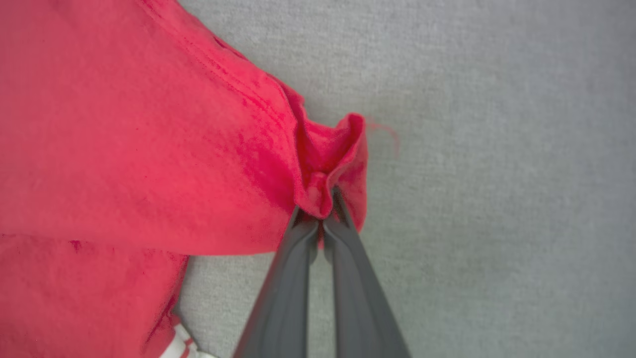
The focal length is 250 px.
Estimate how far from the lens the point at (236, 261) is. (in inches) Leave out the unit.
5.6

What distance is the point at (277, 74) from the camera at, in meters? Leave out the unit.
0.145

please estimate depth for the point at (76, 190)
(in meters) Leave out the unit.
0.139

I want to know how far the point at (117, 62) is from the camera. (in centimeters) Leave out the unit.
14.1

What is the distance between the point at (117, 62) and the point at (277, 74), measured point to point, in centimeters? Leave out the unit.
9.7

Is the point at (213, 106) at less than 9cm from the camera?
nope

